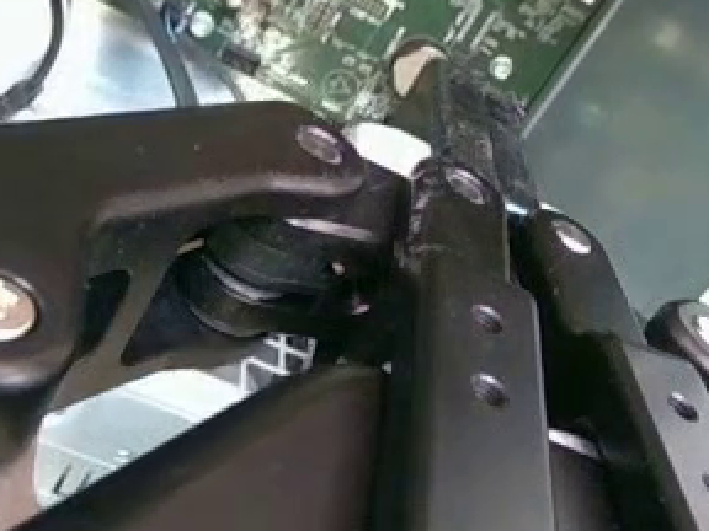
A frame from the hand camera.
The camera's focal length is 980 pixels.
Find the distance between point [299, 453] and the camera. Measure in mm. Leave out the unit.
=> 78
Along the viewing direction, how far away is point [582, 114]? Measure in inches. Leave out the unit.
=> 12.0
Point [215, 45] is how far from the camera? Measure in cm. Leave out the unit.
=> 32.1
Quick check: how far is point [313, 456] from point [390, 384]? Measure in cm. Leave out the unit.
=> 1.2
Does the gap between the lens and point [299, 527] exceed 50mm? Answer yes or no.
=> yes
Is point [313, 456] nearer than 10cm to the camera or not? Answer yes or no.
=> yes
